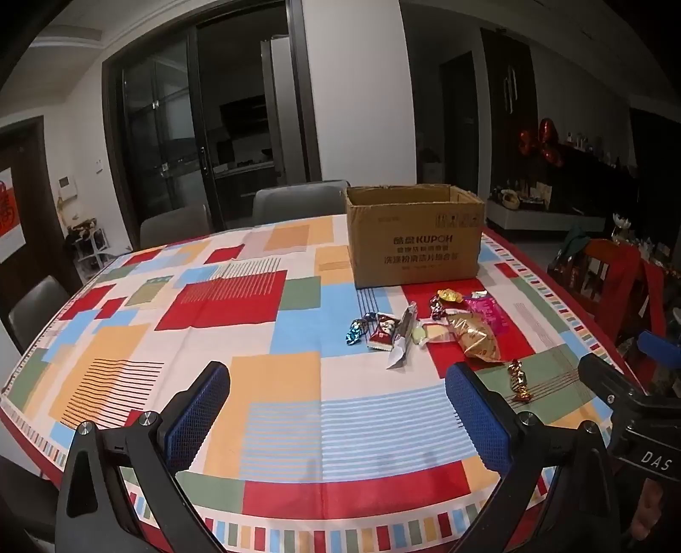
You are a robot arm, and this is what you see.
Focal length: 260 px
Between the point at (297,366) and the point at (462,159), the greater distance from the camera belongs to the point at (462,159).
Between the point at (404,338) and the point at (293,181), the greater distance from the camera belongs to the point at (293,181).
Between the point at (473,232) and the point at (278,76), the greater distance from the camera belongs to the point at (278,76).
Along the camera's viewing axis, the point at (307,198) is 88.5 cm out.
